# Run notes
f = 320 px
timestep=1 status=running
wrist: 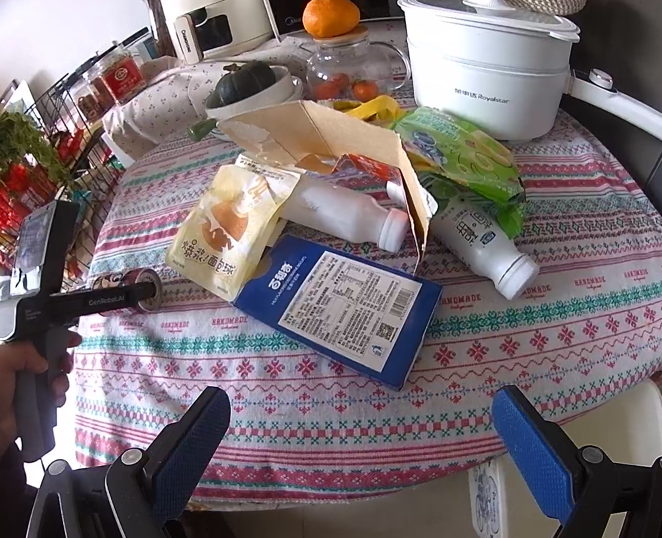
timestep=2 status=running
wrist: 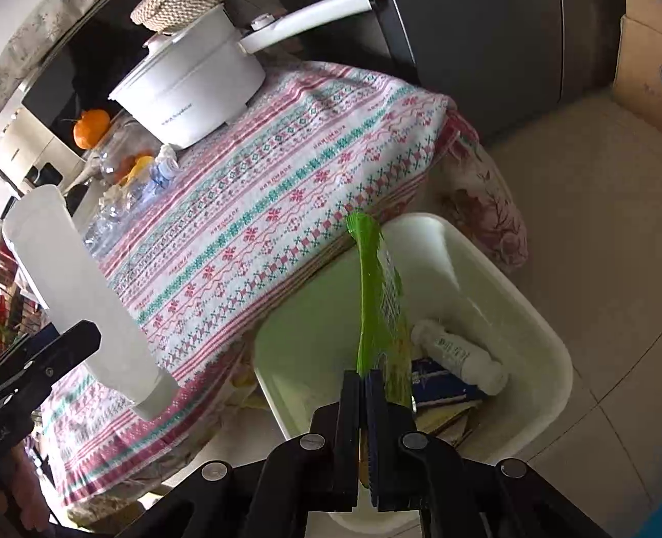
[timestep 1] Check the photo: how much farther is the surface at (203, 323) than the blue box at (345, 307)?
Approximately 2.0 inches.

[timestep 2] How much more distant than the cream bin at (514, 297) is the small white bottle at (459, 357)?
Approximately 5.7 inches.

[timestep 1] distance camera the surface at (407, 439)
Approximately 8.0 inches.

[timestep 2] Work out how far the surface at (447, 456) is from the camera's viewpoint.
Approximately 2.6 inches.

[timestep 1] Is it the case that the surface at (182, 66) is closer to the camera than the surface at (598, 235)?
Nope.

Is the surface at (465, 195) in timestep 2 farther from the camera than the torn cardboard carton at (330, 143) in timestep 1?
Yep.

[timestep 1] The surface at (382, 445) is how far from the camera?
Approximately 8.1 inches.

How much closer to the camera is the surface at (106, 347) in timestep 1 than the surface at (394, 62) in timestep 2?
5.6 inches.

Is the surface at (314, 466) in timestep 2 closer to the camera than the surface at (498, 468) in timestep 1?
Yep.

